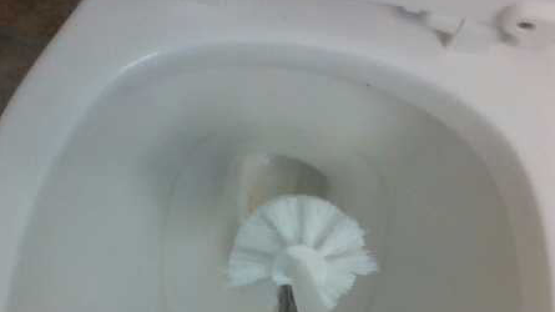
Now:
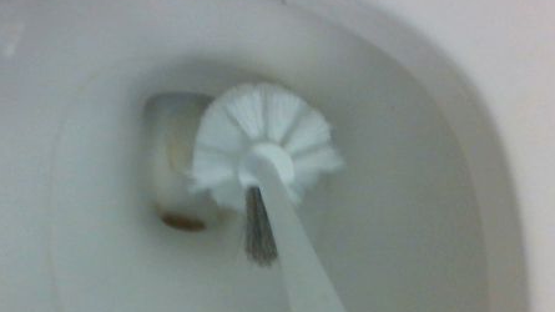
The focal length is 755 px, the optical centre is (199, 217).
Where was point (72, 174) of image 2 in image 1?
[183, 211]
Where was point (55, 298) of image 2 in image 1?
[167, 311]
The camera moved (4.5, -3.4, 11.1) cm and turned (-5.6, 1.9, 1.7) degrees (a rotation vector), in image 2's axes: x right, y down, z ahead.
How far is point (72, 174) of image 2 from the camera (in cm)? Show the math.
Match in image 1: (183, 211)
Lens distortion: small
Without the rotation = (183, 211) rotated by (5.6, -1.9, -1.7) degrees = (156, 138)
Disparity in x = 156 - 72 = 84 px
Pixels from centre = 156 - 199 = -43 px
Depth = (focal length * move right - pixels from centre * move ahead) / disparity = (755 * 4.5 - (-43) * 11.1) / 84 = (3397.5 - (-477.3)) / 84 = 3874.8 / 84 = 46.1 cm
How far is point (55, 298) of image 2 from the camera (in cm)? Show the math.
Match in image 1: (167, 311)
Lens distortion: small
Without the rotation = (167, 311) rotated by (5.6, -1.9, -1.7) degrees = (144, 238)
Disparity in x = 144 - 55 = 89 px
Pixels from centre = 144 - 199 = -55 px
Depth = (focal length * move right - pixels from centre * move ahead) / disparity = (755 * 4.5 - (-55) * 11.1) / 89 = (3397.5 - (-610.5)) / 89 = 4008 / 89 = 45.0 cm
